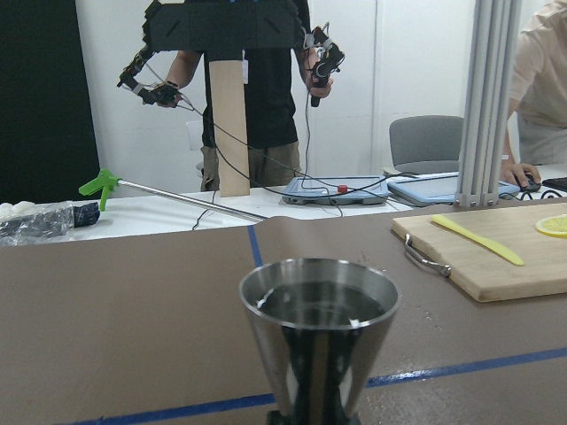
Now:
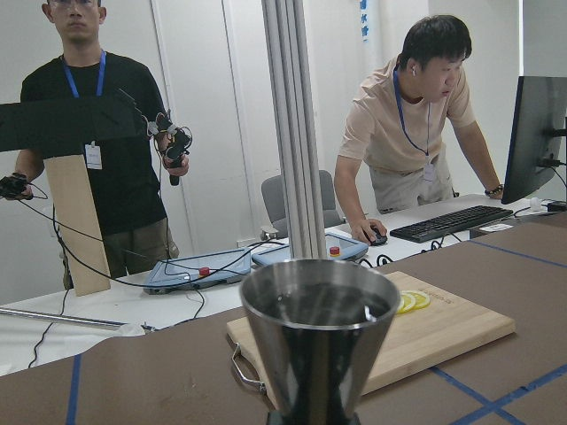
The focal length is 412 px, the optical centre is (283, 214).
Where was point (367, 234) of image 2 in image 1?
[518, 178]
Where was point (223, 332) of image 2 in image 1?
[387, 227]
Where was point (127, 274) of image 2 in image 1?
[260, 186]
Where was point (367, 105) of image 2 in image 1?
[539, 38]
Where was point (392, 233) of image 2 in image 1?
[545, 182]
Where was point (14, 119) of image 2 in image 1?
[189, 20]
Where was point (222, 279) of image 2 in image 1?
[360, 198]
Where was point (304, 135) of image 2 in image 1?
[504, 35]
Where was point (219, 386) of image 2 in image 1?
[395, 264]
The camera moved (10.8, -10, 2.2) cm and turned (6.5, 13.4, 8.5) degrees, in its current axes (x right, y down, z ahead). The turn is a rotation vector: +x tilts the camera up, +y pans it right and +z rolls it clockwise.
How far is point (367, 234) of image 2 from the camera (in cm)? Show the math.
Match in image 1: (518, 178)
Lens distortion: small
Corrected for the turn = (518, 178) rotated by (-6.5, -13.4, -8.5) degrees = (399, 202)
Parallax in x = 399 - 367 = 32 px
Pixels from centre = 399 - 283 = 116 px
Depth = (focal length × move right - pixels from centre × move ahead) / parallax = (412 × 10.8 - 116 × 2.2) / 32 = (4449.6 - 255.2) / 32 = 4194.4 / 32 = 131.1 cm
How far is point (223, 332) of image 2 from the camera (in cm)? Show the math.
Match in image 1: (387, 227)
Lens distortion: small
Corrected for the turn = (387, 227) rotated by (-6.5, -13.4, -8.5) degrees = (293, 265)
Parallax in x = 293 - 223 = 70 px
Pixels from centre = 293 - 283 = 10 px
Depth = (focal length × move right - pixels from centre × move ahead) / parallax = (412 × 10.8 - 10 × 2.2) / 70 = (4449.6 - 22) / 70 = 4427.6 / 70 = 63.3 cm
